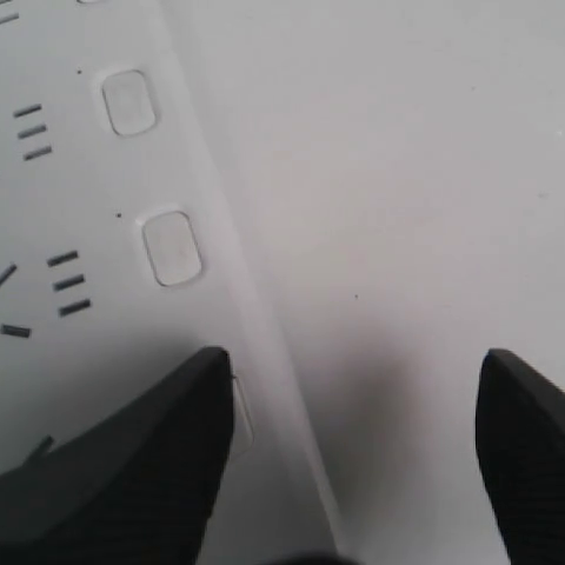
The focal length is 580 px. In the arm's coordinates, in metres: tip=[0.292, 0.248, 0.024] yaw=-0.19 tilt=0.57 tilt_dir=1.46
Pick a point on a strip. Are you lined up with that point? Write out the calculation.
Strip: at (64, 259)
Spot straight below the gripper: (356, 412)
Gap right in the image ≈ -0.069 m
Gap up in the image ≈ 0.036 m
Image right, in the arm's axes = (cos(yaw), sin(yaw)) = (cos(-0.19), sin(-0.19)) = (0.982, -0.189)
Image up, in the arm's axes = (-sin(yaw), cos(yaw)) = (0.189, 0.982)
Move = gap right * image right + gap up * image up = -0.069 * (0.982, -0.189) + 0.036 * (0.189, 0.982) = (-0.061, 0.048) m
Target = tip + move = (0.292, 0.248) + (-0.061, 0.048) = (0.231, 0.296) m
Length of the move = sqrt((-0.061)^2 + 0.048^2) = 0.078 m
Lined up (within 0.02 m)? 0.078 >= 0.02, so no
